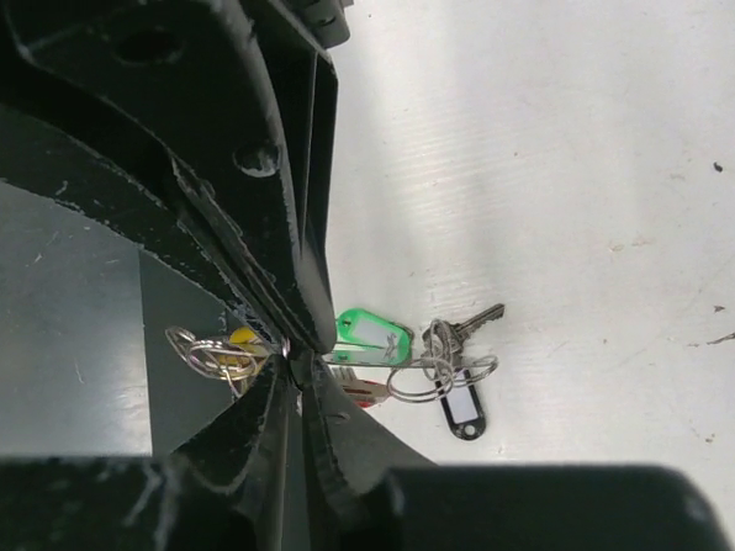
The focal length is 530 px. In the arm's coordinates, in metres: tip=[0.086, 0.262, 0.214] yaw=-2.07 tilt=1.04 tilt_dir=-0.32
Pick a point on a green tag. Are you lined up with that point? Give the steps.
Green tag: at (368, 337)
Where the gripper would land, going straight down: (389, 366)
Offset right in the picture ≈ -0.013 m
Offset up in the picture ≈ 0.019 m
Picture right, in the arm's axes = (cos(yaw), sin(yaw)) = (cos(-2.07), sin(-2.07)) = (-0.479, -0.878)
Picture up, in the arm's axes = (-sin(yaw), cos(yaw)) = (0.878, -0.479)
Move = offset right × picture right + offset up × picture up = -0.013 × (-0.479, -0.878) + 0.019 × (0.878, -0.479) = (0.023, 0.002) m
Goal = tip + move = (0.086, 0.262) + (0.023, 0.002) = (0.109, 0.264) m
Length of the move = √(0.023² + 0.002²) = 0.023 m
Lined up (within 0.02 m)? 0.023 ≥ 0.02, so no
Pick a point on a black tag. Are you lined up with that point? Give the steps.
Black tag: at (463, 413)
Where the gripper would land, going straight down: (389, 366)
Offset right in the picture ≈ 0.044 m
Offset up in the picture ≈ -0.028 m
Picture right, in the arm's axes = (cos(yaw), sin(yaw)) = (cos(-2.07), sin(-2.07)) = (-0.479, -0.878)
Picture up, in the arm's axes = (-sin(yaw), cos(yaw)) = (0.878, -0.479)
Move = offset right × picture right + offset up × picture up = 0.044 × (-0.479, -0.878) + (-0.028) × (0.878, -0.479) = (-0.046, -0.025) m
Goal = tip + move = (0.086, 0.262) + (-0.046, -0.025) = (0.040, 0.237) m
Length of the move = √((-0.046)² + (-0.025)²) = 0.052 m
Lined up (within 0.02 m)? 0.052 ≥ 0.02, so no
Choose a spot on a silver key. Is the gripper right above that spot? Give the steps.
Silver key: at (475, 322)
Where the gripper would land, going straight down: (389, 366)
Offset right in the picture ≈ 0.054 m
Offset up in the picture ≈ 0.027 m
Picture right, in the arm's axes = (cos(yaw), sin(yaw)) = (cos(-2.07), sin(-2.07)) = (-0.479, -0.878)
Picture up, in the arm's axes = (-sin(yaw), cos(yaw)) = (0.878, -0.479)
Move = offset right × picture right + offset up × picture up = 0.054 × (-0.479, -0.878) + 0.027 × (0.878, -0.479) = (-0.002, -0.060) m
Goal = tip + move = (0.086, 0.262) + (-0.002, -0.060) = (0.084, 0.202) m
Length of the move = √((-0.002)² + (-0.060)²) = 0.060 m
Lined up (within 0.02 m)? 0.060 ≥ 0.02, so no
